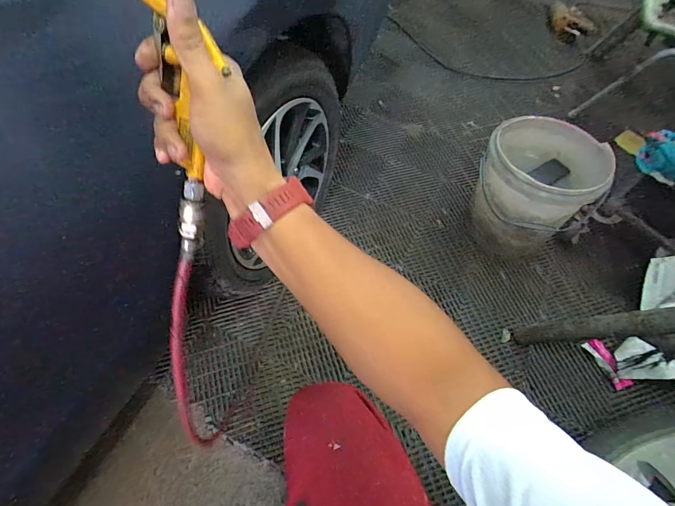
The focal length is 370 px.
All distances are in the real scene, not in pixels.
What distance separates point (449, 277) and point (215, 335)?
679mm

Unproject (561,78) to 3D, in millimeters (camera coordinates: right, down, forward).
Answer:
(977, -763, 1608)

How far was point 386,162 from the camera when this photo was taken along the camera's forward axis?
1.327 metres

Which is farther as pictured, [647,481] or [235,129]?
[647,481]

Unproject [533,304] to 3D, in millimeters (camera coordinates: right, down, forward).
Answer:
(543, 142, 1024)

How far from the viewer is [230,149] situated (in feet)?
0.920

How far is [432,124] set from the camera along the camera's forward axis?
1.430 m

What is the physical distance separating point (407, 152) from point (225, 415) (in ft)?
3.400

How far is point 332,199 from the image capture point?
1225 mm

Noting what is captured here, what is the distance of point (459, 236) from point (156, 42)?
3.350ft

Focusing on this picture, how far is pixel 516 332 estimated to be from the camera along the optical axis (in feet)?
3.217

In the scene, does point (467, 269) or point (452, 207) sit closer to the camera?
point (467, 269)

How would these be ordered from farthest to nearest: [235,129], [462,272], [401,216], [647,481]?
1. [401,216]
2. [462,272]
3. [647,481]
4. [235,129]

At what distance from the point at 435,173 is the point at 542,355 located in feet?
2.241

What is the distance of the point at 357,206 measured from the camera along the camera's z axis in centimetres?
121.7

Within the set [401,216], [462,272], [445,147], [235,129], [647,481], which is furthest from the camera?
[445,147]

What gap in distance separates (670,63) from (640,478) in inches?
54.50

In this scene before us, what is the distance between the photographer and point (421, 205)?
1211mm

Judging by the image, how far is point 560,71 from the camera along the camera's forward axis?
1.655 metres

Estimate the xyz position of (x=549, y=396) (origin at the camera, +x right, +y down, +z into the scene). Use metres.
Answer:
(0.527, 0.357, 0.916)

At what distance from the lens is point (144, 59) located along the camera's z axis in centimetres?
28.1

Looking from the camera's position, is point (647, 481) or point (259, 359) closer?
point (647, 481)

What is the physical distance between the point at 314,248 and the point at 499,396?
0.183 metres
